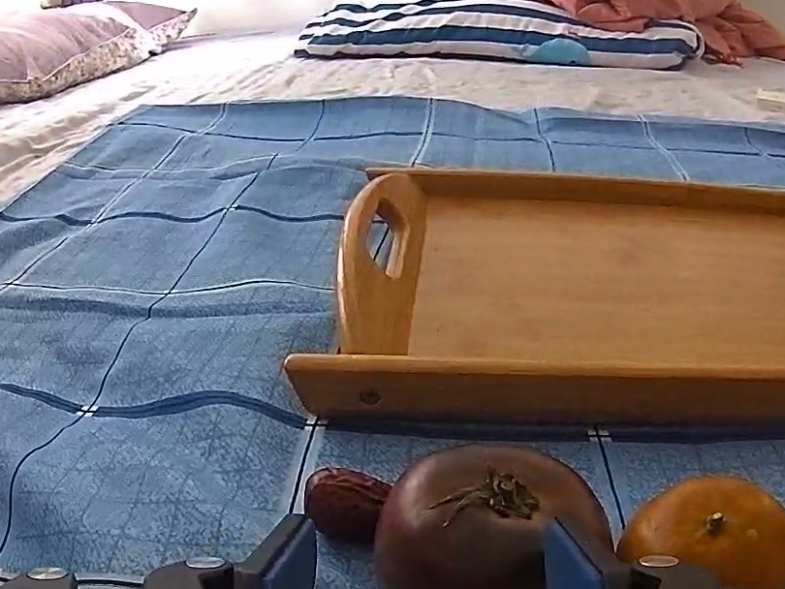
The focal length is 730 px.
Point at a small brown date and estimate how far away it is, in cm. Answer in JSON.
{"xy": [345, 505], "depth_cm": 20.9}
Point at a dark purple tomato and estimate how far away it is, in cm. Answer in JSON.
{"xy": [486, 548], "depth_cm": 17.0}
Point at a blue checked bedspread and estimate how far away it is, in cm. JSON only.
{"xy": [49, 364], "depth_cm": 31.5}
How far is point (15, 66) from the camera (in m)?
1.03
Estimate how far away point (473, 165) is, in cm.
54.5
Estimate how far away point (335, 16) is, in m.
1.20
